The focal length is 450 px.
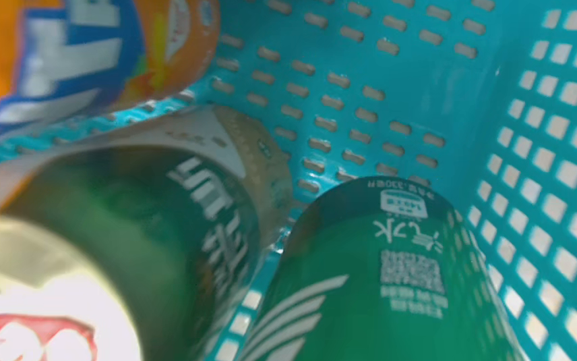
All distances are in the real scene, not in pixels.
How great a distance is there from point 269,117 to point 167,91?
0.147 feet

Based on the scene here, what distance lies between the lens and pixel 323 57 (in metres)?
0.18

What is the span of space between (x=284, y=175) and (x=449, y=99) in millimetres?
73

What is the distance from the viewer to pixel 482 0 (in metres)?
0.16

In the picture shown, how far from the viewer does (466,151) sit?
0.18 metres

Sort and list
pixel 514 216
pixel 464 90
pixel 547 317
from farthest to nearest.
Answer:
pixel 464 90, pixel 514 216, pixel 547 317

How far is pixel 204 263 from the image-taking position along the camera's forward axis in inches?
4.50

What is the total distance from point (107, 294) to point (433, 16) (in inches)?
5.57

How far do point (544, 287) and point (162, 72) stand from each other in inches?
5.17

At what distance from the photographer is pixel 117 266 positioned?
0.320ft

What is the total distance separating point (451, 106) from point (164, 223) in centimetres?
12.2

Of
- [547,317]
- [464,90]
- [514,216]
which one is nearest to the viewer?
[547,317]

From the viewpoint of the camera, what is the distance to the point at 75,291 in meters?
0.10

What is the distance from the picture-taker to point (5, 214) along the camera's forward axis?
9.8 centimetres

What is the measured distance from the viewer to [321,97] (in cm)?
18.9

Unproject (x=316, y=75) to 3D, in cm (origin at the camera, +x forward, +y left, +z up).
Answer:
(18.7, -1.3, 4.0)

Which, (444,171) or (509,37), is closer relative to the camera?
(509,37)

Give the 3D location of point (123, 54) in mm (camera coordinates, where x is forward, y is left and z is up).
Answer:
(125, 40, 30)

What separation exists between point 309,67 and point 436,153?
6.3 centimetres

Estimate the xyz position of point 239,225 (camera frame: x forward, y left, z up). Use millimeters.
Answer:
(136, 13, -12)

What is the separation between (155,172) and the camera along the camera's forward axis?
119mm

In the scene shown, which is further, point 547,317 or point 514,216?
point 514,216
